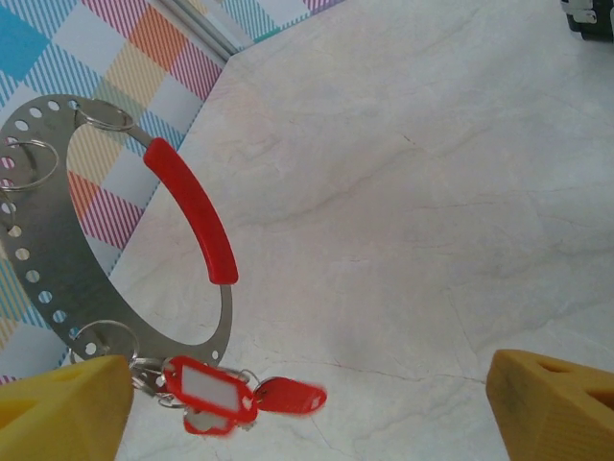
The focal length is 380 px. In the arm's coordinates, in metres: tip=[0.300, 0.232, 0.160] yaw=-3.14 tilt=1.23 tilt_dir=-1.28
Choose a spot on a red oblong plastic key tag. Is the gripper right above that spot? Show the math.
Red oblong plastic key tag: at (207, 389)
Going straight down, the gripper lands at: (499, 447)
Gap right in the picture: about -0.072 m
Gap up in the picture: about 0.014 m
Picture right, in the arm's axes = (cos(yaw), sin(yaw)) = (cos(-3.14), sin(-3.14)) = (-1.000, -0.002)
Picture up, in the arm's axes = (-sin(yaw), cos(yaw)) = (0.002, -1.000)
Move = gap right * picture right + gap up * picture up = -0.072 * (-1.000, -0.002) + 0.014 * (0.002, -1.000) = (0.072, -0.014) m
Target = tip + move = (0.300, 0.232) + (0.072, -0.014) = (0.372, 0.218) m
Length of the move = sqrt(0.072^2 + (-0.014)^2) = 0.073 m
Lined up (within 0.02 m)? 0.073 >= 0.02, so no
